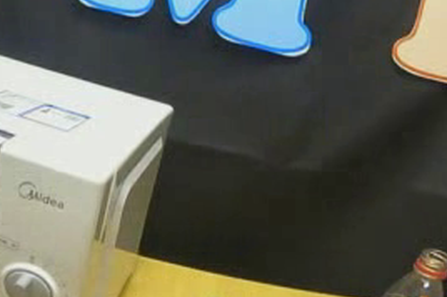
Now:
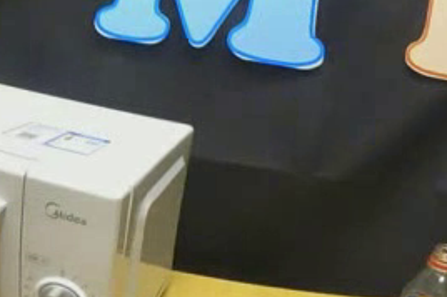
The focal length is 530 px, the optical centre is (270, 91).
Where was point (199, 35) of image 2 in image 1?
[183, 12]
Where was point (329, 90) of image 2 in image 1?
[312, 80]
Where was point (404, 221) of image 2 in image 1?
[376, 219]
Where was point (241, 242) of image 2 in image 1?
[209, 230]
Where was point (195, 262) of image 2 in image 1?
[163, 250]
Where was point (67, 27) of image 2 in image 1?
out of view
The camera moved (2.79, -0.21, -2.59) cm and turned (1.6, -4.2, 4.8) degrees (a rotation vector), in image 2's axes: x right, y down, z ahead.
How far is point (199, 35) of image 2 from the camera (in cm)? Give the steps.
Match in image 1: (183, 12)
Lens distortion: too large to triangulate
Depth ≈ 77.2 cm
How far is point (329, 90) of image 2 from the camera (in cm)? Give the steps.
Match in image 1: (312, 80)
Lens distortion: small
Without the rotation = (312, 80) rotated by (-1.6, 4.2, -4.8) degrees = (351, 90)
Disparity in x = 351 - 329 = 22 px
Pixels from centre = 351 - 270 = 81 px
Depth = (focal length · move right - pixels from centre · move ahead) / disparity = (530 · 2.79 - 81 · (-2.59)) / 22 = (1478.7 - (-209.79)) / 22 = 1688.49 / 22 = 76.7 cm
